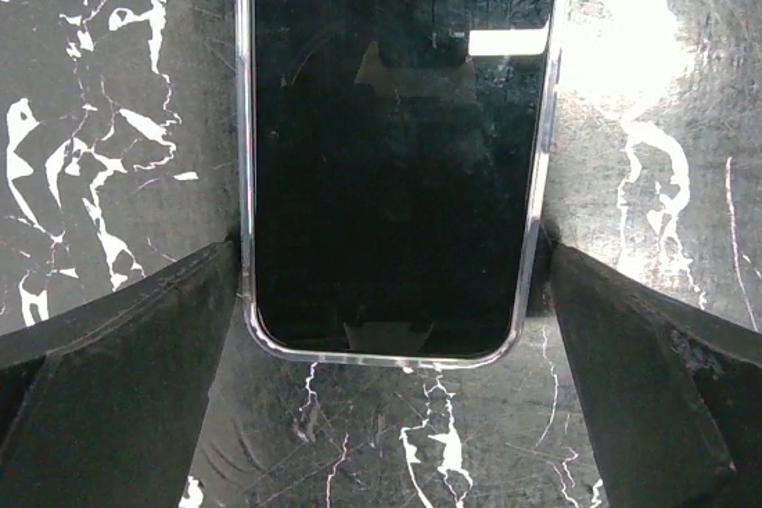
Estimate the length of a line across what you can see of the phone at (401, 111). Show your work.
True span ~ 7.6 cm
Opposite edges: (238, 111), (553, 111)
Span in pixels = 553 - 238 = 315 px
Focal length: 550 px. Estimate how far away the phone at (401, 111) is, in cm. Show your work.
Distance from the camera = focal length * true span / span in pixels = 550 * 7.6 / 315 = 13.3 cm
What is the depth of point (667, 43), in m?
0.132
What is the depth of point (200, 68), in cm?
13.3
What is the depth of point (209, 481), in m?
0.173
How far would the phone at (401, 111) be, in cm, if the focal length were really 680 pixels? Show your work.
Distance from the camera = focal length * true span / span in pixels = 680 * 7.6 / 315 = 16.4 cm
